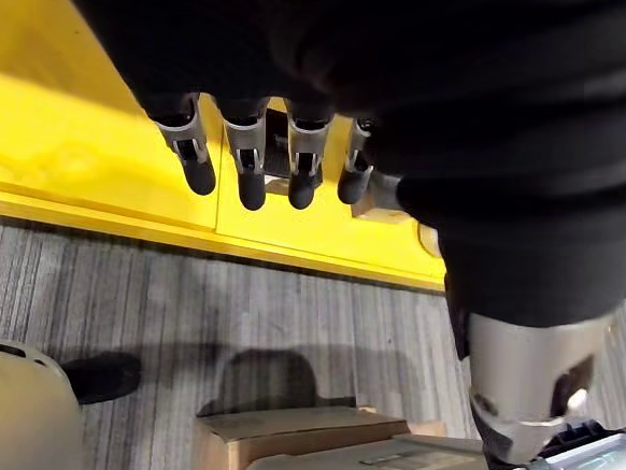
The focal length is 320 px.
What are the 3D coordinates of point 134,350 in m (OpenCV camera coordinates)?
(-0.290, 0.188, 0.525)

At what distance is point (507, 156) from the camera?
4.9 cm

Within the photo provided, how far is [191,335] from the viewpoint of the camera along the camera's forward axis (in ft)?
1.87

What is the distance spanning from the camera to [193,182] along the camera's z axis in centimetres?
17.2

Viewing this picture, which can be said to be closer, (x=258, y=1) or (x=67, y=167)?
(x=258, y=1)

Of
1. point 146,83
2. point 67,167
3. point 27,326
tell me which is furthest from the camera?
point 27,326

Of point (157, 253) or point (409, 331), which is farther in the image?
point (409, 331)

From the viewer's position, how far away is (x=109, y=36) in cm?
7.5

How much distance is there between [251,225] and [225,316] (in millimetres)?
251

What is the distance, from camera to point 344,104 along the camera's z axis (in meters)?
0.06

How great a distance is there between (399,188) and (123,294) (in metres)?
0.59

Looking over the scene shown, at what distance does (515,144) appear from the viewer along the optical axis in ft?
0.16

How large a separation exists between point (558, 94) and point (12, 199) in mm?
441

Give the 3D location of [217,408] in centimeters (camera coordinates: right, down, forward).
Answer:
(-16.6, 30.1, 55.4)

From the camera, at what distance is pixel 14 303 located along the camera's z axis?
1.558 ft

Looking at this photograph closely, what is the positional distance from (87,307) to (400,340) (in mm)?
655

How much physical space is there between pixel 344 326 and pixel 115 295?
45.4cm

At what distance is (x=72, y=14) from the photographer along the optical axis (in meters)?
0.40

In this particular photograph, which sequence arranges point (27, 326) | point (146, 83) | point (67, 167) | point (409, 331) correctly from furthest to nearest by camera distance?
1. point (409, 331)
2. point (27, 326)
3. point (67, 167)
4. point (146, 83)

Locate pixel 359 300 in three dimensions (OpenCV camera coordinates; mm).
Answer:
(111, 159, 771)

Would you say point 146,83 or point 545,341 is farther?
point 146,83

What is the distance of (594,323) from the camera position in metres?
0.06

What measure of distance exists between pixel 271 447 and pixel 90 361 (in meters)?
0.32
